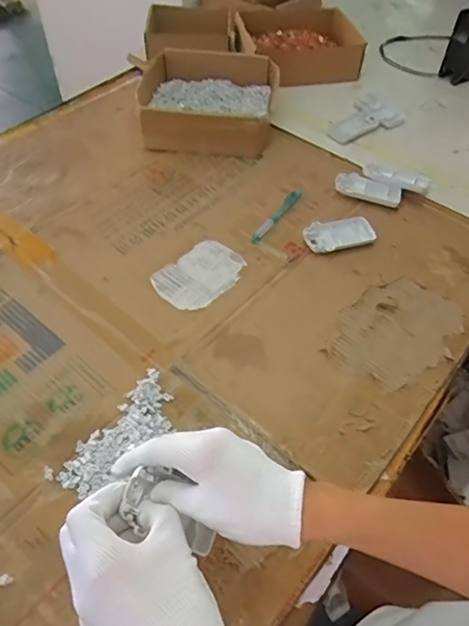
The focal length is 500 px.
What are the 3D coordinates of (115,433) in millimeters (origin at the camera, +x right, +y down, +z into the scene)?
(-117, 119, 490)

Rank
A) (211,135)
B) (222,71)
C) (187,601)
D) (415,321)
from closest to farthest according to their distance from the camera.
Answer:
1. (187,601)
2. (415,321)
3. (211,135)
4. (222,71)

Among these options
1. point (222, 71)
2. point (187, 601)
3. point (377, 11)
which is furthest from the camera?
point (377, 11)

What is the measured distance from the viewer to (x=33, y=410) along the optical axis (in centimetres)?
50.5

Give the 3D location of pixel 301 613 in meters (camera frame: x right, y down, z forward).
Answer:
(0.056, 0.249, 0.412)

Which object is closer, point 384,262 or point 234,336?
point 234,336

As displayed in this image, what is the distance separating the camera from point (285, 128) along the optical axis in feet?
2.62

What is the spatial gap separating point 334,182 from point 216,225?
19.1 centimetres

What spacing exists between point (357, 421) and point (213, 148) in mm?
468

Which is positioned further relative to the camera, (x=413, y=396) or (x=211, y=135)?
(x=211, y=135)

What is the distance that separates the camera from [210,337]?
564 millimetres

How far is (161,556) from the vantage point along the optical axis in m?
0.33

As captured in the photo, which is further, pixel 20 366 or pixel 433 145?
pixel 433 145

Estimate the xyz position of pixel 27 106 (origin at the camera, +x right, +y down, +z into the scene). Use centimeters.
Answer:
(-85.0, -85.0, 204.7)

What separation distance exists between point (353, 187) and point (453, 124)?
0.24 meters

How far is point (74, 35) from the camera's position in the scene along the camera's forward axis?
4.153 ft

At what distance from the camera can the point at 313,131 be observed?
0.80 meters

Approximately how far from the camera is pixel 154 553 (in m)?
0.33

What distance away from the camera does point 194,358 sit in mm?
547

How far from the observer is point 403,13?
1066 millimetres

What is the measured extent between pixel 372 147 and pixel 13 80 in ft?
5.82

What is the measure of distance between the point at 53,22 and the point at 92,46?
12.2cm

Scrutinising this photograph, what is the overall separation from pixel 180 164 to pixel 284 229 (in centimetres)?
19.9
